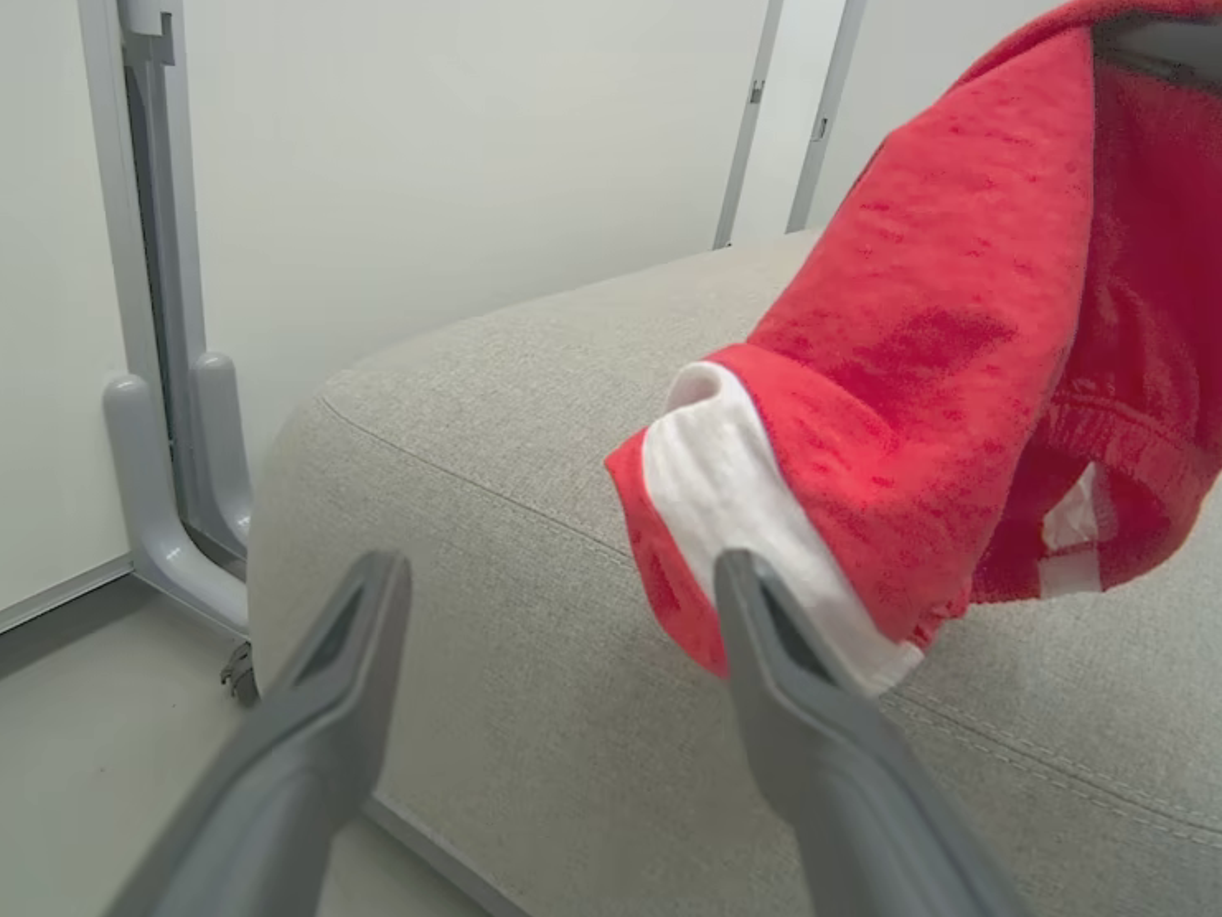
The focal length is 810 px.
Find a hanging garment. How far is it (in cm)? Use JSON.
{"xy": [950, 327], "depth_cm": 17.2}
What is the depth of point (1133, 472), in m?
0.19
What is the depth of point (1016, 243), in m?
0.17
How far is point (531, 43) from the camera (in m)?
0.88
